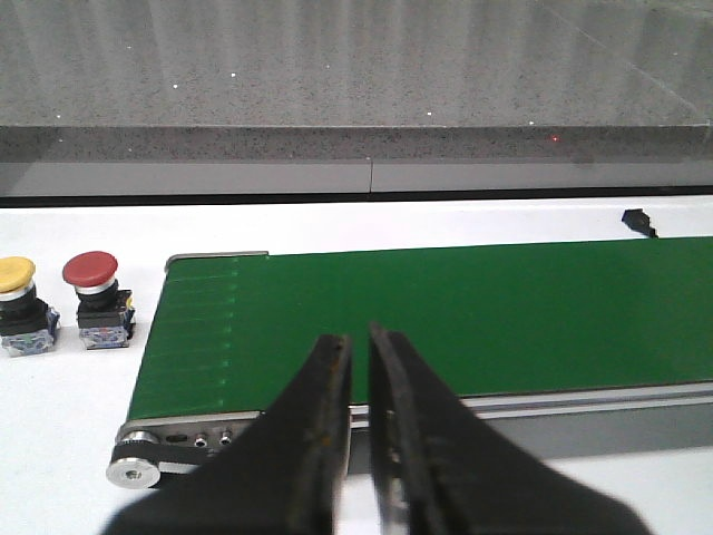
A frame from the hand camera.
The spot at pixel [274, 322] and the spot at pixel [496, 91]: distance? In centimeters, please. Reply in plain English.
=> Taking depth into account, the spot at pixel [274, 322] and the spot at pixel [496, 91] are 43.5 centimeters apart.
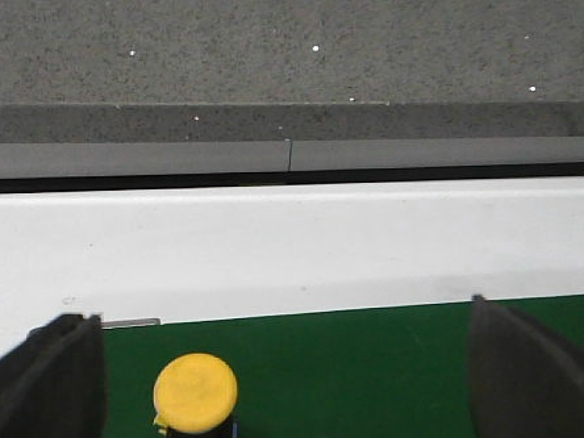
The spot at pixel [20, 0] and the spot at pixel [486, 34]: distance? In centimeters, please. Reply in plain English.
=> Taking depth into account, the spot at pixel [20, 0] and the spot at pixel [486, 34] are 43.6 centimeters apart.
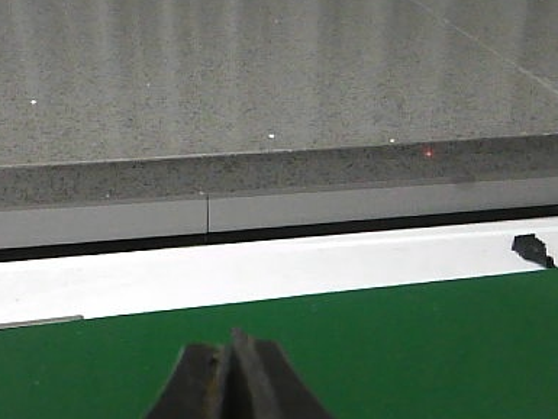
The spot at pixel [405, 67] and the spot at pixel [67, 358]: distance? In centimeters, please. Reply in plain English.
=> Taking depth into account, the spot at pixel [405, 67] and the spot at pixel [67, 358] are 55.4 centimeters apart.
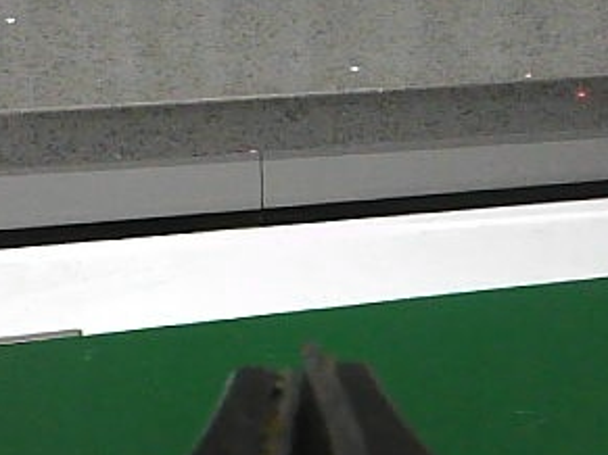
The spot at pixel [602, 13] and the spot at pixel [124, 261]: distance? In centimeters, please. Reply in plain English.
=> Taking depth into account, the spot at pixel [602, 13] and the spot at pixel [124, 261] are 38.0 centimeters apart.
